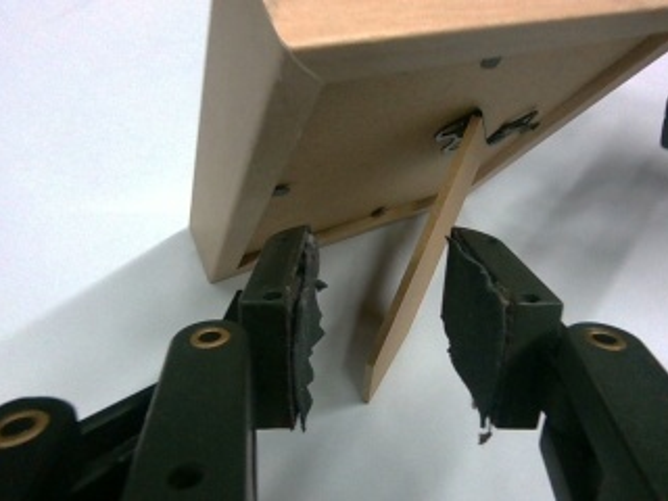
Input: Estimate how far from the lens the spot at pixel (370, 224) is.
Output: 19 centimeters
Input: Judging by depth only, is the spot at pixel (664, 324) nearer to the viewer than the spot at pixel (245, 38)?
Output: nope
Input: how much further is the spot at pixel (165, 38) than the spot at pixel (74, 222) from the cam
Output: 10 centimeters
